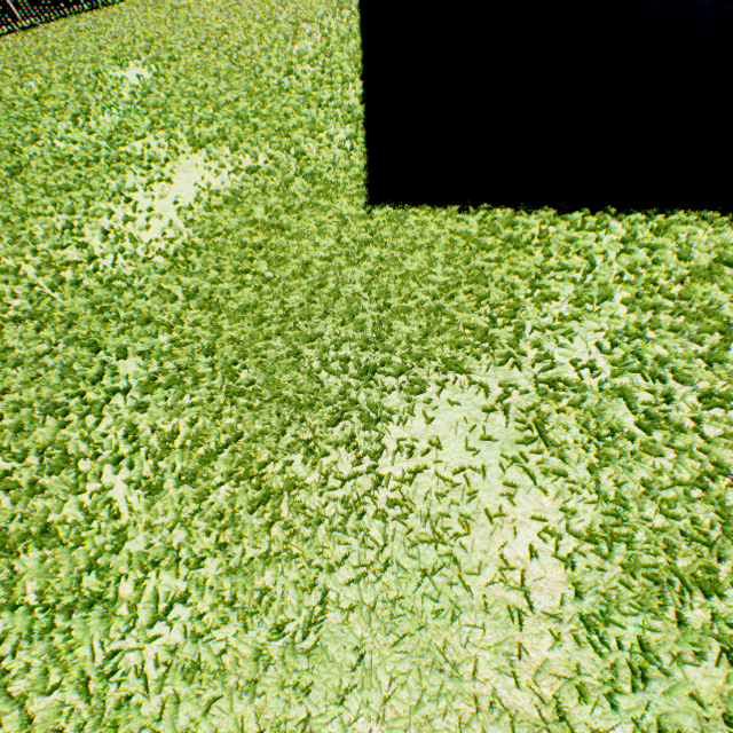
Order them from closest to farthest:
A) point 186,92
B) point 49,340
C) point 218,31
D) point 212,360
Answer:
point 212,360 → point 49,340 → point 186,92 → point 218,31

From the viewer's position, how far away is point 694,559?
1.99m

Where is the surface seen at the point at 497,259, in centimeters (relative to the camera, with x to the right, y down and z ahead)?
(123, -100, 343)

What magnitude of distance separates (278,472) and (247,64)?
9.00 m

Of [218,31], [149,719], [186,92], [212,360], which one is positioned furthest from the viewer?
[218,31]

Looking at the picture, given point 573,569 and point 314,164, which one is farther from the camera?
point 314,164

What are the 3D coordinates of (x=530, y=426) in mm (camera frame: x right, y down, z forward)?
(1126, 412, 2512)

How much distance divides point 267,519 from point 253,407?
2.82ft

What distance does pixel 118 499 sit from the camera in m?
2.70

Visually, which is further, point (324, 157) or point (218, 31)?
point (218, 31)

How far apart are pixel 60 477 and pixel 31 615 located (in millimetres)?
918

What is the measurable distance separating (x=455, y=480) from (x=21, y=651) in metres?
2.88

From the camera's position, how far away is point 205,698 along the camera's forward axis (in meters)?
1.98

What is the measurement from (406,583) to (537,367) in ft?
5.86

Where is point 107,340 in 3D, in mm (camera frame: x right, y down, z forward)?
(-2553, -254, 3607)

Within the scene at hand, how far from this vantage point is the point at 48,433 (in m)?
3.05

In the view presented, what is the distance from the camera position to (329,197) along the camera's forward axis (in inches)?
173

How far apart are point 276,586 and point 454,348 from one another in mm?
2077

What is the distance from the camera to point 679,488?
86.6 inches

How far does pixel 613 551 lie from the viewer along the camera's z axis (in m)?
2.03

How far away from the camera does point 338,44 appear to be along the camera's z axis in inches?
297

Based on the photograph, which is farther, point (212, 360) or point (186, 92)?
point (186, 92)

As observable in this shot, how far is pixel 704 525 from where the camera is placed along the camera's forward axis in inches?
81.8
